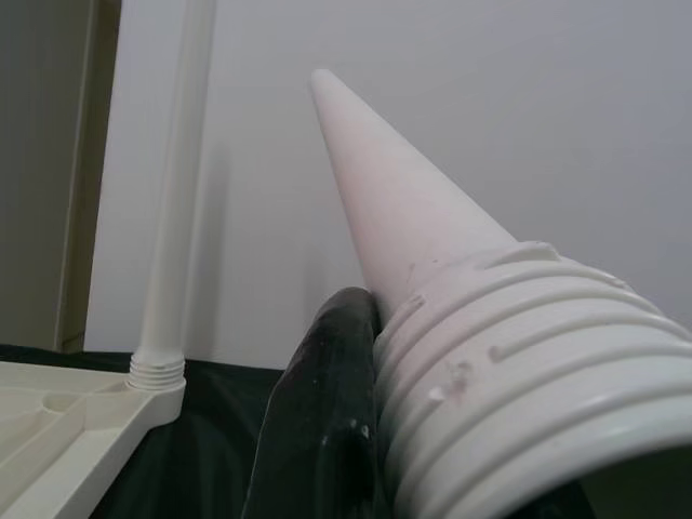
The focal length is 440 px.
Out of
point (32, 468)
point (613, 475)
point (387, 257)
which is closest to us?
point (613, 475)

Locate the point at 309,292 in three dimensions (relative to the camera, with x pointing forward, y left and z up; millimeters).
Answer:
(564, 49, -48)

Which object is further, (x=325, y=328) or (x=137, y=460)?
(x=137, y=460)

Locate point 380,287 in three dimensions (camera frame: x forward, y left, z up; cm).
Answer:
(8.6, -0.6, -0.6)

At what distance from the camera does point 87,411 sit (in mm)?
365

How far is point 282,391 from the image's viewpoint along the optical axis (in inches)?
2.55

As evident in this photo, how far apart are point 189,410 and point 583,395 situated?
17.22 inches

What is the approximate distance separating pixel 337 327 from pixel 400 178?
0.148 feet

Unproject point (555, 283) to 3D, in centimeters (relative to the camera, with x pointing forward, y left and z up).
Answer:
(6.6, -3.1, -0.4)

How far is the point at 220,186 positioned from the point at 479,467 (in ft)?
1.723

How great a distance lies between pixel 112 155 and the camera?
528 mm

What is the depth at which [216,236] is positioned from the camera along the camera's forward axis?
0.544 m

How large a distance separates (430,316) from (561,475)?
0.026 meters

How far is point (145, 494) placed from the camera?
0.302 metres

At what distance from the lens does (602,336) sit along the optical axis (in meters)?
0.068

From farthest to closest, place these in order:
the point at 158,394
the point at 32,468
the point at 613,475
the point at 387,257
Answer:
the point at 158,394 > the point at 32,468 > the point at 387,257 > the point at 613,475

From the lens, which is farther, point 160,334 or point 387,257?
point 160,334

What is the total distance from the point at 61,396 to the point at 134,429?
71 millimetres

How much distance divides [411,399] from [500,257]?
26mm

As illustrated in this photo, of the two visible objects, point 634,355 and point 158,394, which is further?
point 158,394

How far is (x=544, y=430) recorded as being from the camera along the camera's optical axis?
0.058 m

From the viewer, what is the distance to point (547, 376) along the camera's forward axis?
6.4cm

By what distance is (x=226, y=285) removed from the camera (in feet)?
1.798
